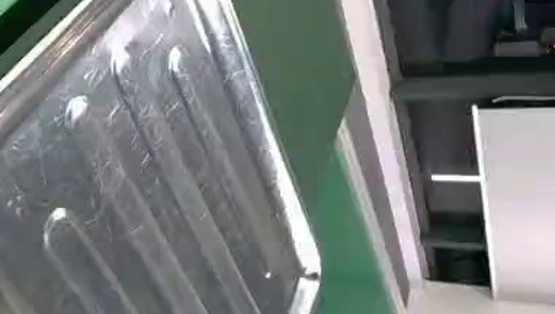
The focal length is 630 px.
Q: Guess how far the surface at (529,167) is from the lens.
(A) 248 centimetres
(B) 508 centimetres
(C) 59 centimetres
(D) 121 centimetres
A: A
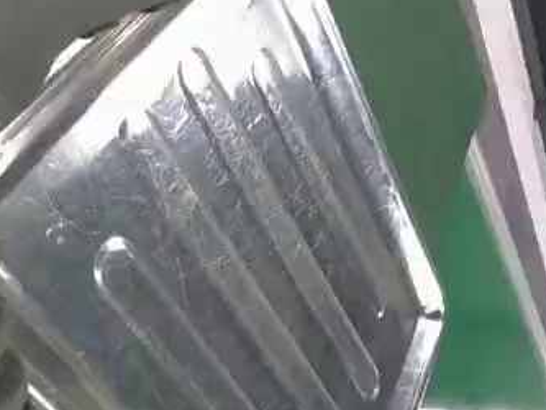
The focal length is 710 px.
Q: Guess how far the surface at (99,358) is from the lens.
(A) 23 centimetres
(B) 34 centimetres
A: A
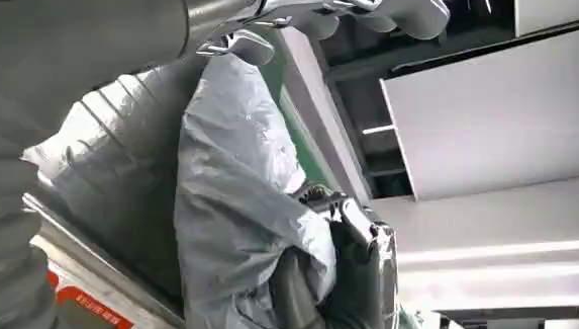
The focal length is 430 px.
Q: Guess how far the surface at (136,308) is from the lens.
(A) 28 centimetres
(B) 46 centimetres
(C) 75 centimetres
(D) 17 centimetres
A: A
